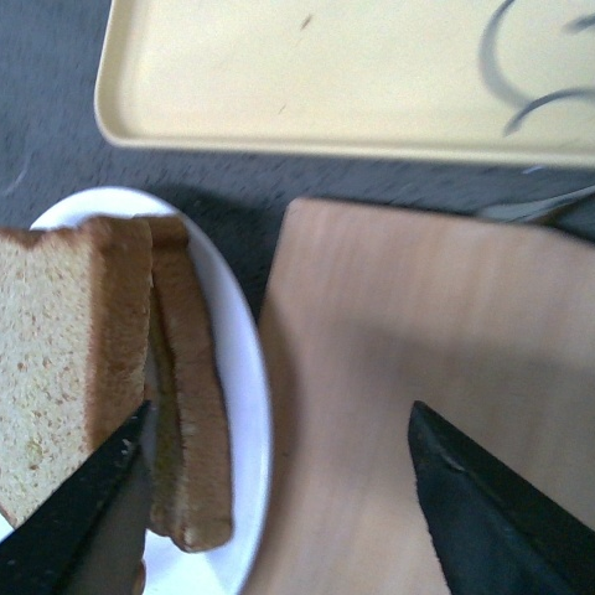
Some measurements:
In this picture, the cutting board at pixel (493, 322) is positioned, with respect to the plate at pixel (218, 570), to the right.
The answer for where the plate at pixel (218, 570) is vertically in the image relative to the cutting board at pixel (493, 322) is down.
